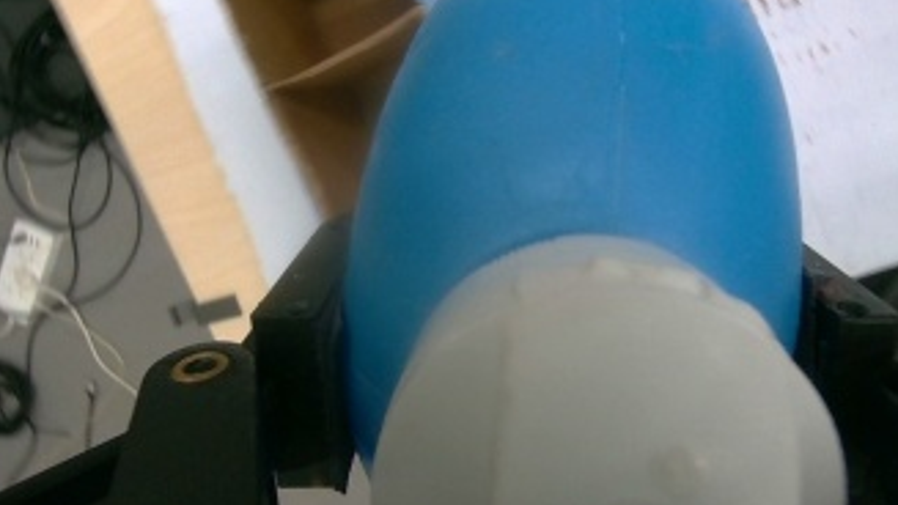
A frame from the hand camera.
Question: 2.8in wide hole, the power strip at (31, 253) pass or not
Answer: No

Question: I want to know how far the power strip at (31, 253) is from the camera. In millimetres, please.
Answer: About 1243mm

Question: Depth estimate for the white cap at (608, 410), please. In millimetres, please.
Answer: About 50mm

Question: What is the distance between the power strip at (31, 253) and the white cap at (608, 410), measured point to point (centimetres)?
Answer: About 153.7cm

